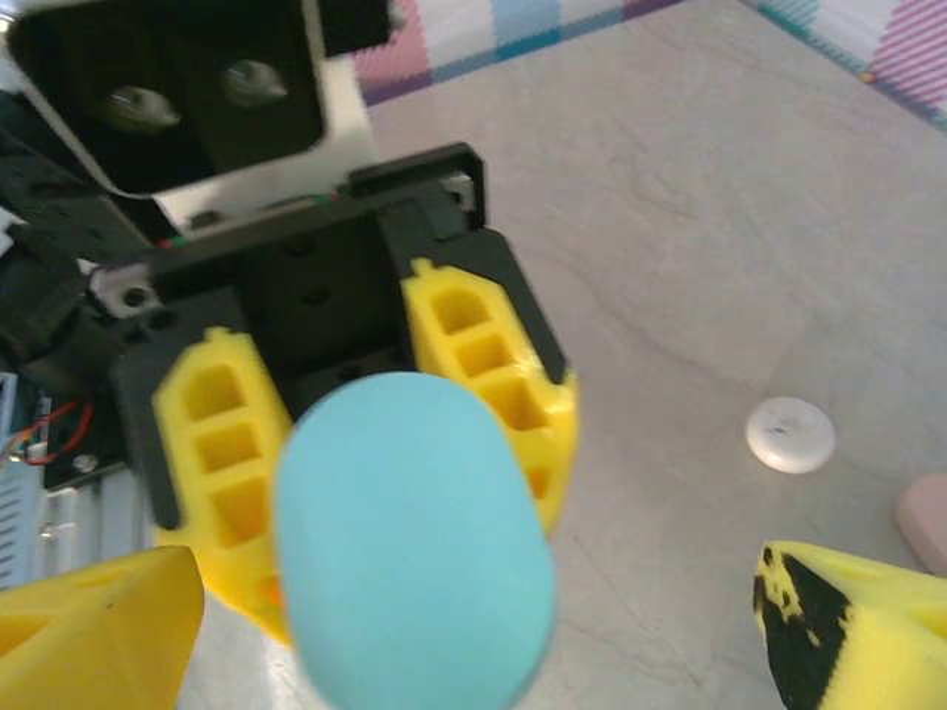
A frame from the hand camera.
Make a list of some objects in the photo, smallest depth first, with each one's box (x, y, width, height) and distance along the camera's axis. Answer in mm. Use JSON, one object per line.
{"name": "pink object", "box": [897, 475, 50, 102], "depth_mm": 313}
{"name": "white round cap", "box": [746, 398, 90, 77], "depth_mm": 351}

